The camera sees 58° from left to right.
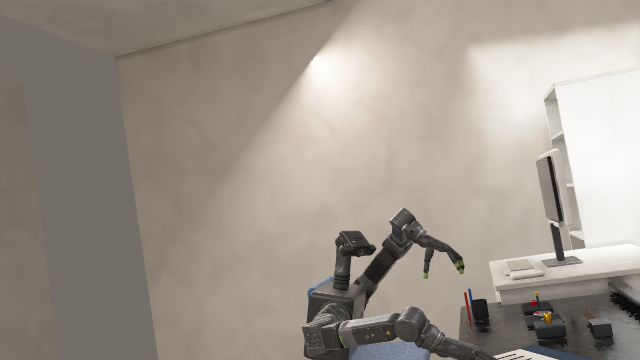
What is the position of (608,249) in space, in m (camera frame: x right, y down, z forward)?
(1.685, 0.406, 3.344)

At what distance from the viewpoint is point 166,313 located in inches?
195.07

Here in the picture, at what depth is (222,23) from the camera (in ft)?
15.569

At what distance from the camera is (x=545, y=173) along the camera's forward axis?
3.090m

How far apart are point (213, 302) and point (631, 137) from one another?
3368 millimetres

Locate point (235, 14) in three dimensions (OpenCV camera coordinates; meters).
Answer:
(-0.678, -1.328, 4.594)

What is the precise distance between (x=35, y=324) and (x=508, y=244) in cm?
418.8

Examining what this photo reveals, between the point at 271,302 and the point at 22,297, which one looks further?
the point at 22,297

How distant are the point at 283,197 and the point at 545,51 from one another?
7.532 feet

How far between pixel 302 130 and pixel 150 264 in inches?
70.45

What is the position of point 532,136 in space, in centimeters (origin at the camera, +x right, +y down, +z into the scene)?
(156.9, -32.1, 422.8)

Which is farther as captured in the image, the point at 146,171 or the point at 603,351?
the point at 146,171

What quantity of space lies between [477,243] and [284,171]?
1625 mm

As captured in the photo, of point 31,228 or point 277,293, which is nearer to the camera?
point 277,293

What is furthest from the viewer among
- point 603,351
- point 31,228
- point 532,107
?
point 31,228

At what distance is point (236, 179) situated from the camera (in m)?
4.813

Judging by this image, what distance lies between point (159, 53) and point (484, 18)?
274.0 cm

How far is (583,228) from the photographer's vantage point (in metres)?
3.512

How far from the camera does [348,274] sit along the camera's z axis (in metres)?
2.181

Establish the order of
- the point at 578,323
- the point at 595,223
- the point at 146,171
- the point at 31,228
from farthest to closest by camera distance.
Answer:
1. the point at 31,228
2. the point at 146,171
3. the point at 595,223
4. the point at 578,323

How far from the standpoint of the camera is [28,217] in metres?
5.358

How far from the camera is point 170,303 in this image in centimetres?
494.7

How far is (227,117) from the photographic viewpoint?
484.4 centimetres
